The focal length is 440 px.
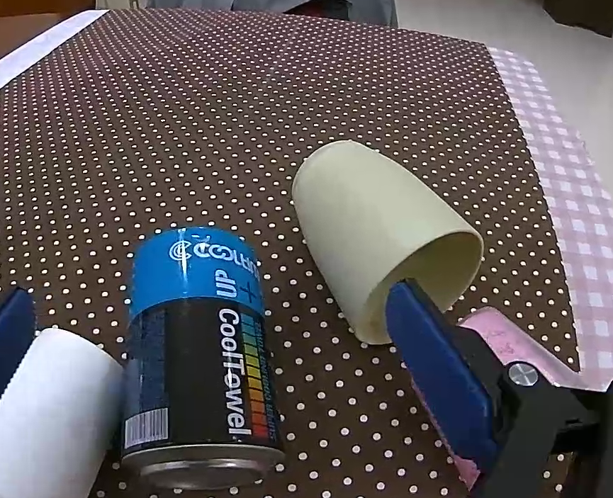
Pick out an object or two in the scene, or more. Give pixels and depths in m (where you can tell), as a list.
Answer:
- pink cup (513, 355)
- cream cup (378, 228): 0.203 m
- white paper cup (42, 433): 0.135 m

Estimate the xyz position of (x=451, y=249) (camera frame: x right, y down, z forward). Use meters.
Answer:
(0.078, 0.002, 0.228)

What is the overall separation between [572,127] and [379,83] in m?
0.227

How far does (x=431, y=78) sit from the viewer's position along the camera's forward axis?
1.489 feet

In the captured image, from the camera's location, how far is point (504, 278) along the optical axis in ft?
0.898

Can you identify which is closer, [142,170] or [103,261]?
[103,261]

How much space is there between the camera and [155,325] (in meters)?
0.171

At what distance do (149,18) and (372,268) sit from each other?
578 millimetres

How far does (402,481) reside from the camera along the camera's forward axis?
18.8 cm

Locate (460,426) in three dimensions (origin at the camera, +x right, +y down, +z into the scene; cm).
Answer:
(3.5, 3.9, 8.6)

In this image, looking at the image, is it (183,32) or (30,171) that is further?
(183,32)

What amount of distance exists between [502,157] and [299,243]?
0.676 feet

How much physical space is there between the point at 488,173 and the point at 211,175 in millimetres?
228

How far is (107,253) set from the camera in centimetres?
26.6

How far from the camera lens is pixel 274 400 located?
170 millimetres

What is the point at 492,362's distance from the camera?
0.089 meters

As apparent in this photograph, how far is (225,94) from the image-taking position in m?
0.407

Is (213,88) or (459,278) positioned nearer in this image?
(459,278)
